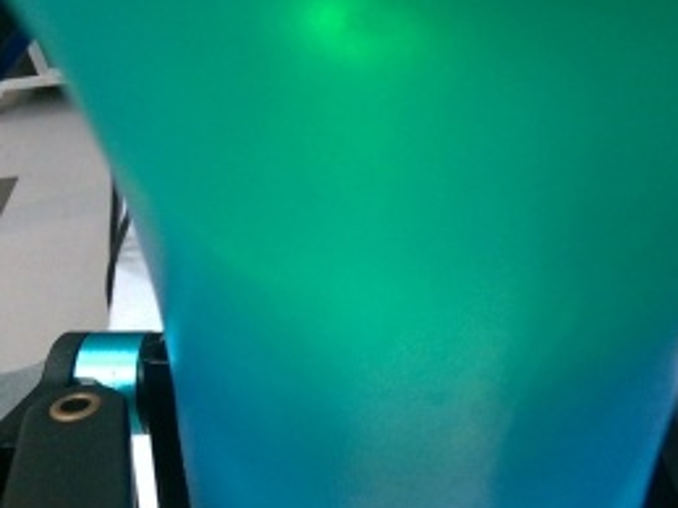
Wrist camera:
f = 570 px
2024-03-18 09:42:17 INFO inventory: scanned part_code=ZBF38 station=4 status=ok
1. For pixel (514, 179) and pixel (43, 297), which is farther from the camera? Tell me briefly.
I'd go with pixel (43, 297).
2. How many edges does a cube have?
12 edges
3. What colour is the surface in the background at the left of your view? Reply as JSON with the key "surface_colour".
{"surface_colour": "light grey"}
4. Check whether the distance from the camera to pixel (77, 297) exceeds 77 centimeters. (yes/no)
yes
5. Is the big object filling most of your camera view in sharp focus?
No, it is so close to the camera that it looks blurry and smooth.
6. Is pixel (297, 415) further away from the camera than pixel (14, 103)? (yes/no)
no
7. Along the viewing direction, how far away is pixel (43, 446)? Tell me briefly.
The depth is 6.3 centimeters.
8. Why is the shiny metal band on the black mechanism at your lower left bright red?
It isn't red; the shiny metal band is teal blue.
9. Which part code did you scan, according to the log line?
ZBF38
